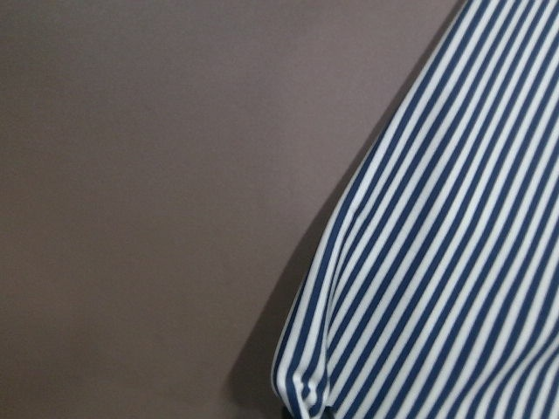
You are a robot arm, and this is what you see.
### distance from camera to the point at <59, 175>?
Its depth is about 18.1 centimetres.

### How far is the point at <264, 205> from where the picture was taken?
Roughly 18.4 centimetres.

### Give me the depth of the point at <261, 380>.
I'd estimate 17.8 centimetres.

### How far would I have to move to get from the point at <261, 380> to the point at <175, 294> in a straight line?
The distance is about 5.3 centimetres.

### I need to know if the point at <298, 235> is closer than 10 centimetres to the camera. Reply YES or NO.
NO

